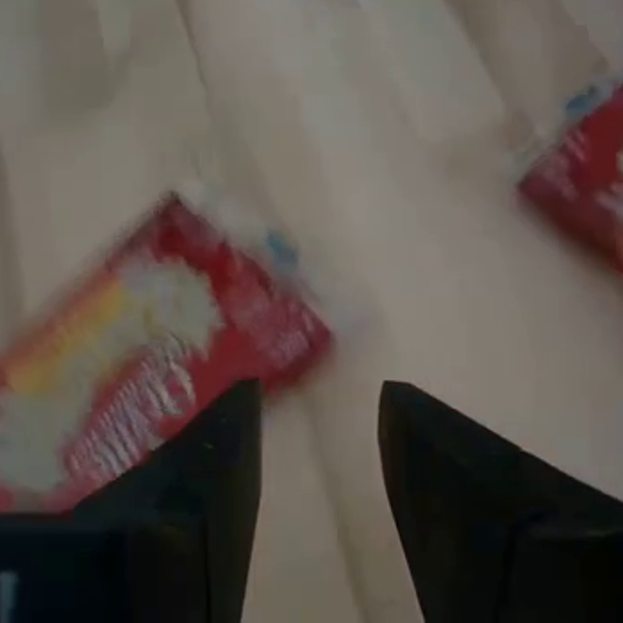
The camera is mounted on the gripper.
> does the red packet at pixel [179, 322] fall within 31cm of gripper tips
Format: JSON
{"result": true}
